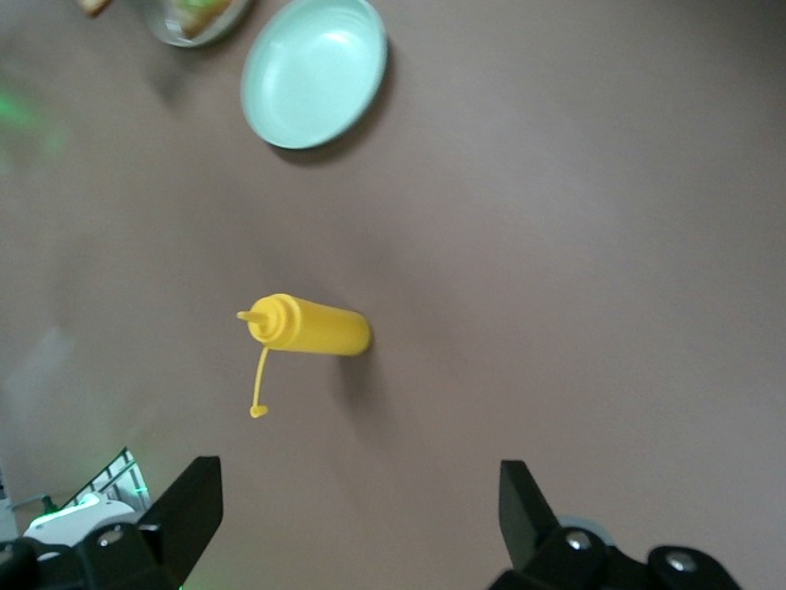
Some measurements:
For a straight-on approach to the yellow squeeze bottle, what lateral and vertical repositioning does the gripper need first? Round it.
8 cm to the left and 1 cm up, then it's aligned.

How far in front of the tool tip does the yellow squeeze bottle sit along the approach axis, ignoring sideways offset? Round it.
Approx. 22 cm.

